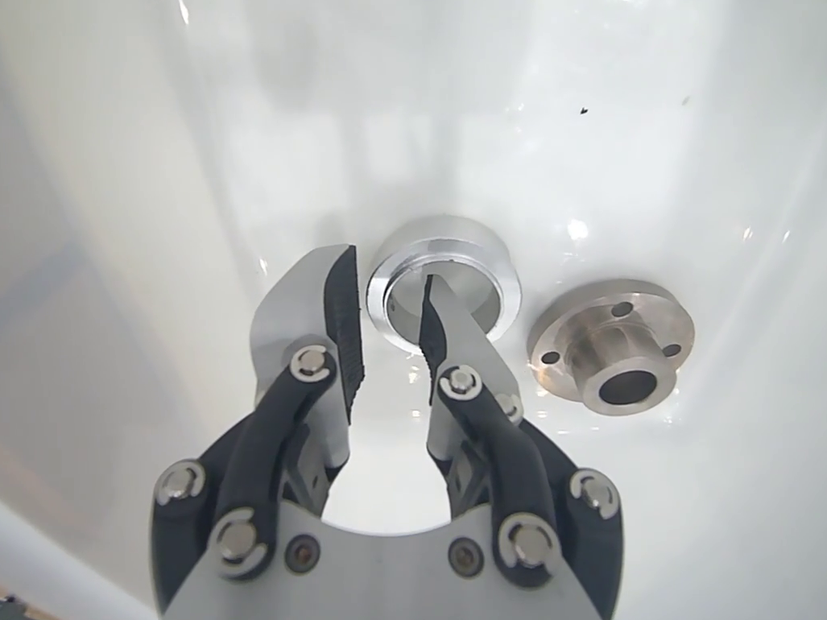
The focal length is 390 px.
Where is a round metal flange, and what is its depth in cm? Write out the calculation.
Position in the image: (609, 347)
Edges: (585, 403), (636, 281)
Size in the image = √((636 − 585)² + (403 − 281)²) = 132 px
Physical size ≈ 4.5 cm
Distance = focal length × physical size ÷ size in the image = 390 × 4.5 ÷ 132 = 13.3 cm
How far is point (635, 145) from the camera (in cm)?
10.4
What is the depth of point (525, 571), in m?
0.057
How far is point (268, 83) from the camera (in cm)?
10.2
